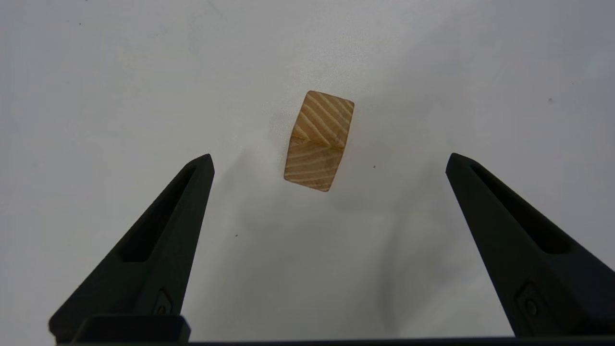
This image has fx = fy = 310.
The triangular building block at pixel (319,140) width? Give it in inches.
approx. 1.0 in
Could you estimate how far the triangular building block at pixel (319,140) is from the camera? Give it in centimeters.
approx. 13.7 cm
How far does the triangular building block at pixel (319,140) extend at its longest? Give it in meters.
approx. 0.048 m
